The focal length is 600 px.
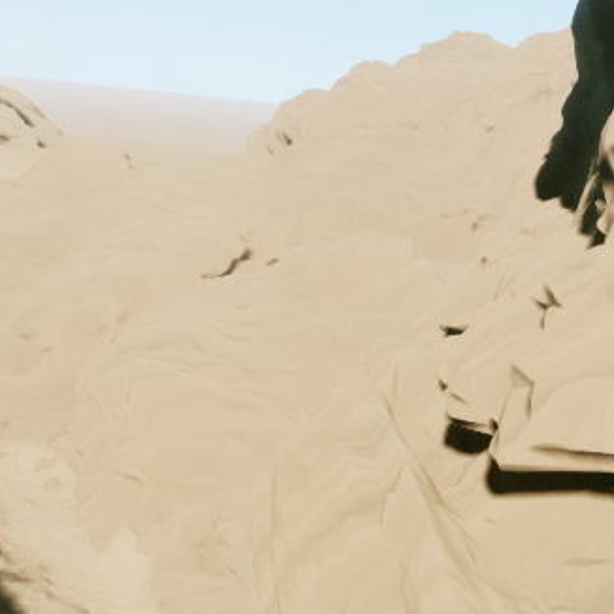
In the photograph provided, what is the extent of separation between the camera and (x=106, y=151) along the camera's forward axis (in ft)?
160

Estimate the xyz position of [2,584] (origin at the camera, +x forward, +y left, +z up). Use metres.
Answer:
(30.43, 13.38, -12.20)

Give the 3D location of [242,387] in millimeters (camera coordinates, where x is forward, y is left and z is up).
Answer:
(30427, 2949, -3691)

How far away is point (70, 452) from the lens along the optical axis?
1433 inches

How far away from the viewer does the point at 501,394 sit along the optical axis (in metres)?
9.22

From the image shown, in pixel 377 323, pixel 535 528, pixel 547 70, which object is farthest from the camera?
pixel 547 70

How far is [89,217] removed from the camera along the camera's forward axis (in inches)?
1721

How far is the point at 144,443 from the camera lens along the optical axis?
1225 inches

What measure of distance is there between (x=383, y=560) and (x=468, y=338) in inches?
153

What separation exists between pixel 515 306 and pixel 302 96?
50217 mm

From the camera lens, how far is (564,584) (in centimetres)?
879

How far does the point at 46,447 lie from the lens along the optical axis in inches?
1497

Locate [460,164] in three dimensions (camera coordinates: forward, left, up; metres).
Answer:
(40.82, -10.97, 10.16)

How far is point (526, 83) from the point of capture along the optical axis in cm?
3851

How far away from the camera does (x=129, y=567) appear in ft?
99.1

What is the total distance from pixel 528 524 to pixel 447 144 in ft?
120

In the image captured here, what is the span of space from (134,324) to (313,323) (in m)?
9.97

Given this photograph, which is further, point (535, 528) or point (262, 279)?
point (262, 279)

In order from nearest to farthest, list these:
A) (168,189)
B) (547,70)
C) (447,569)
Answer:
(447,569) → (547,70) → (168,189)

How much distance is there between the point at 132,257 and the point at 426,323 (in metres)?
26.1

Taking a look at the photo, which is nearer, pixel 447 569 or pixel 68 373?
pixel 447 569

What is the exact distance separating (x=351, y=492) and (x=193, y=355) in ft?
70.9
